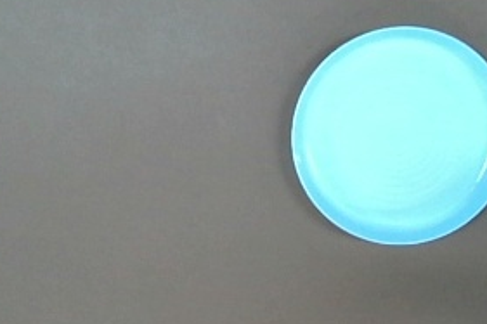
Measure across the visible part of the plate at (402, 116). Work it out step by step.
Physical size ≈ 18.5 cm
Edges: (402, 26), (402, 243)
Apparent size = 243 - 26 = 217 px
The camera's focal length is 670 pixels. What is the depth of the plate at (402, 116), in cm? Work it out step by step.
Depth = focal length × physical size / apparent size = 670 × 18.5 / 217 = 57.1 cm
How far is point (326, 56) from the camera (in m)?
0.585
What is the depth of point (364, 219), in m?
0.597
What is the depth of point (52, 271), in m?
0.642
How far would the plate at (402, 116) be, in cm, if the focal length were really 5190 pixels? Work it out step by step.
Depth = focal length × physical size / apparent size = 5190 × 18.5 / 217 = 442.5 cm
